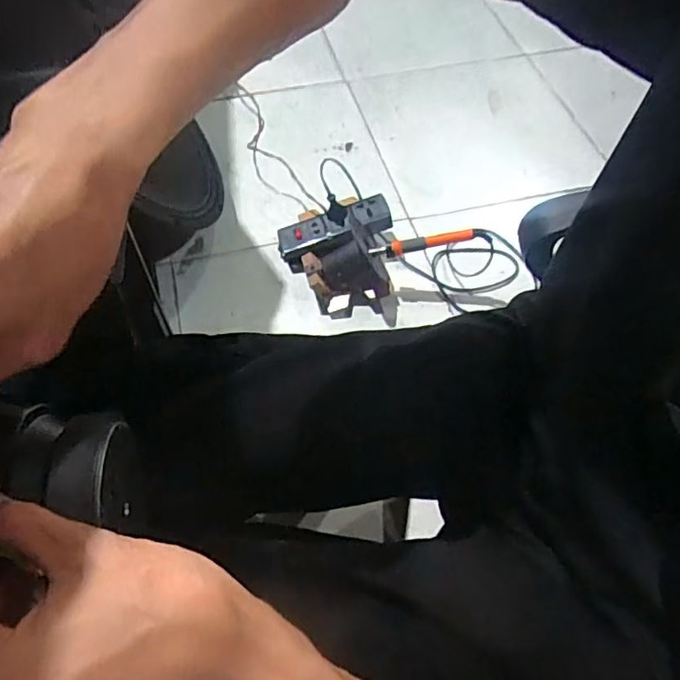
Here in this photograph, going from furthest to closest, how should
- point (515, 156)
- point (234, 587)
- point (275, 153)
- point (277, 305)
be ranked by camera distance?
1. point (515, 156)
2. point (275, 153)
3. point (277, 305)
4. point (234, 587)

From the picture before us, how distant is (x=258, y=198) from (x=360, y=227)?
0.655 feet

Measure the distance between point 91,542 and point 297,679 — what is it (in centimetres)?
9.0

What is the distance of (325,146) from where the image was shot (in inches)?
39.59

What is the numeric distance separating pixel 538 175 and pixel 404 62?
0.369 meters

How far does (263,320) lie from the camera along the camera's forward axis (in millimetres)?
820

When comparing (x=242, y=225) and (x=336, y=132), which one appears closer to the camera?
(x=242, y=225)

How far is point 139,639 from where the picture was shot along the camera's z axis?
0.602ft

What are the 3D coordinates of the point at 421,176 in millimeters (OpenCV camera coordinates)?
(140, -280, 974)

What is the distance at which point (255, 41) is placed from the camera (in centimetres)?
27.0

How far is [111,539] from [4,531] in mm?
40

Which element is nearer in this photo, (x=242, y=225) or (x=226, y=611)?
(x=226, y=611)

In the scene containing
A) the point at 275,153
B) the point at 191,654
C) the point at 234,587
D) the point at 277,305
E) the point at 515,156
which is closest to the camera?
the point at 191,654

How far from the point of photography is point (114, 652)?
179 millimetres

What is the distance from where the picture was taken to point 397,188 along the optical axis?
946 mm

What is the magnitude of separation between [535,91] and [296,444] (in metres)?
0.979

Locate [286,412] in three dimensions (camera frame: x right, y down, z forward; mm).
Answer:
(-37, 50, 393)

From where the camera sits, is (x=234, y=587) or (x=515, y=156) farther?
(x=515, y=156)

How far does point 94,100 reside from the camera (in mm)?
207

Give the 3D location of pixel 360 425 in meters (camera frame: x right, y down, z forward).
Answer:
(0.015, 0.061, 0.409)

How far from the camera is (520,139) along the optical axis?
103.6 cm

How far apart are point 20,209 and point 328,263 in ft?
2.048

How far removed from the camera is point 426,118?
1.057 m
